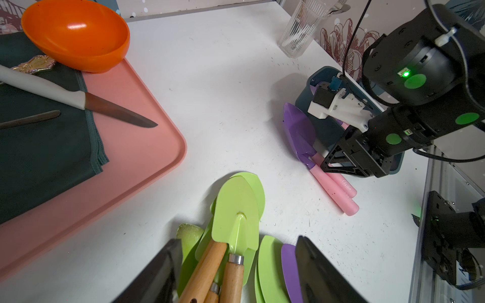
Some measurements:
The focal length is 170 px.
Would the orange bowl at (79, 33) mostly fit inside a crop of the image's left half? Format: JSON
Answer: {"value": "yes"}
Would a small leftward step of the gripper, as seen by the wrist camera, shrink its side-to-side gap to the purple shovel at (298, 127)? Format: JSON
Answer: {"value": "no"}
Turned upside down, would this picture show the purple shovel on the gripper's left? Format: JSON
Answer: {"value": "yes"}
